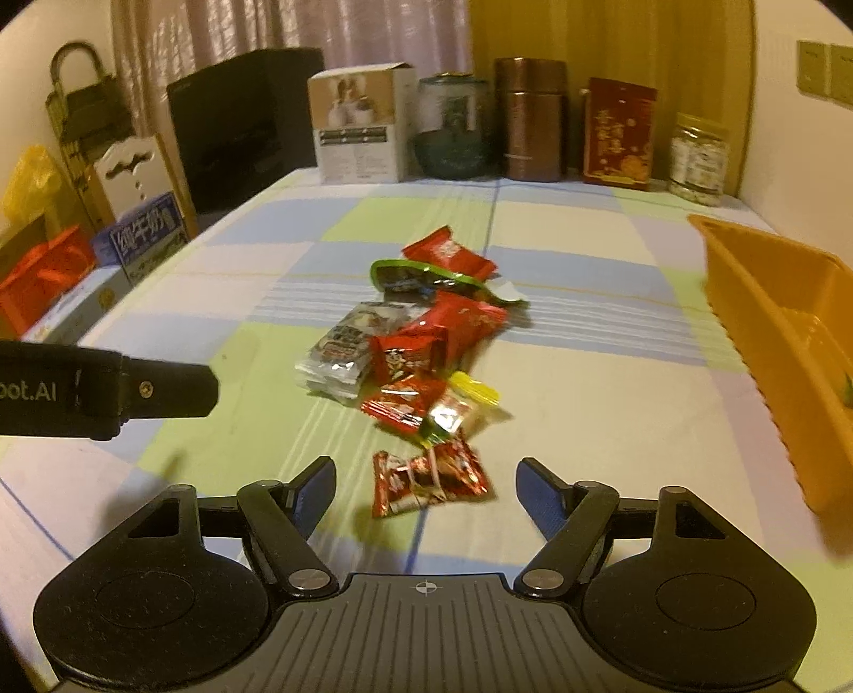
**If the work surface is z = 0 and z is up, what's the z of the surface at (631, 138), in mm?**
87

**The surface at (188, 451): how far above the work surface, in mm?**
0

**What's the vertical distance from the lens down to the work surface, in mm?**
162

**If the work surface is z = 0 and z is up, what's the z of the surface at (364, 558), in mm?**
0

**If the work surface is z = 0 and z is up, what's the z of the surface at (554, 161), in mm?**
34

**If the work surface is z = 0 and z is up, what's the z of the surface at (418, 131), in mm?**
74

